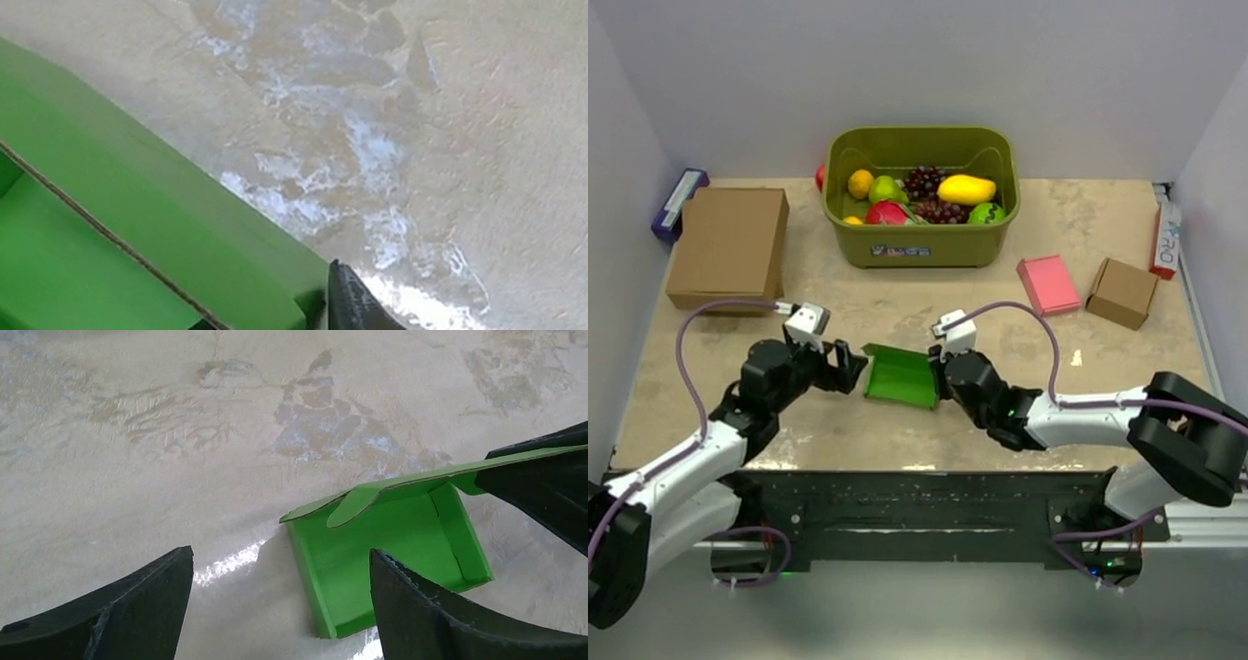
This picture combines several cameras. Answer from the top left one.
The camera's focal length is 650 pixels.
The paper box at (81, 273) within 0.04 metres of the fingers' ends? no
